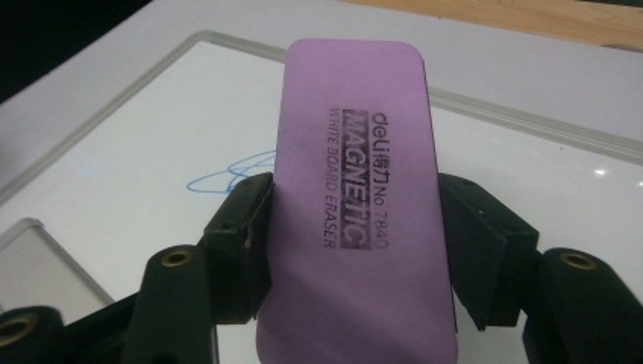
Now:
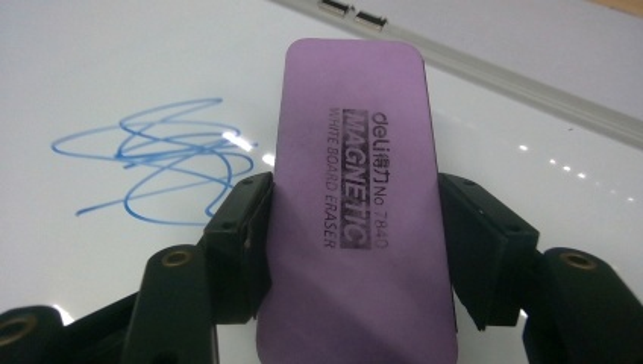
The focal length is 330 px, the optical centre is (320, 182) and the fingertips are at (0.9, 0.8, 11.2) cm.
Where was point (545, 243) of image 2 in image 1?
[546, 244]
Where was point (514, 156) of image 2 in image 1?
[514, 174]
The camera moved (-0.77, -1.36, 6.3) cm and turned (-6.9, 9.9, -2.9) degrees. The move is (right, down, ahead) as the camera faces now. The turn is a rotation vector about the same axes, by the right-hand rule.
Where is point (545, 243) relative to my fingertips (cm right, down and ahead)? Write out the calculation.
Same point in image 1: (546, 244)
Lens distortion: small
With the camera's turn undone = (546, 244) rotated by (6.9, -9.9, 2.9) degrees = (466, 208)
Parallax in x = 466 − 545 = -79 px
Pixels from centre = 466 − 320 = 146 px
Depth = (focal length × move right − pixels from centre × move ahead) / parallax = (330 × (-0.77) − 146 × 6.3) / (-79) = (-254.1 − 919.8) / (-79) = -1173.9 / (-79) = 14.9 cm
Right of the camera = (x − centre x) × depth / focal length = (545 − 320) × 14.9 / 330 = 10.2 cm
Down from the camera = (y − centre y) × depth / focal length = (243 − 182) × 14.9 / 330 = 2.8 cm
Offset = (right, down, depth) − fingertips = (10.2, 2.8, 14.9) − (0.9, 0.8, 11.2) = (9.3, 2.0, 3.7) cm
Between the fingers? no
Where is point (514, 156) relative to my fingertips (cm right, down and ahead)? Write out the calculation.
Same point in image 1: (514, 174)
Lens distortion: small
With the camera's turn undone = (514, 174) rotated by (6.9, -9.9, 2.9) degrees = (446, 144)
Parallax in x = 446 − 514 = -68 px
Pixels from centre = 446 − 320 = 126 px
Depth = (focal length × move right − pixels from centre × move ahead) / parallax = (330 × (-0.77) − 126 × 6.3) / (-68) = (-254.1 − 793.8) / (-68) = -1047.9 / (-68) = 15.4 cm
Right of the camera = (x − centre x) × depth / focal length = (514 − 320) × 15.4 / 330 = 9.1 cm
Down from the camera = (y − centre y) × depth / focal length = (156 − 182) × 15.4 / 330 = -1.2 cm
Offset = (right, down, depth) − fingertips = (9.1, -1.2, 15.4) − (0.9, 0.8, 11.2) = (8.2, -2.0, 4.2) cm
Between the fingers? no
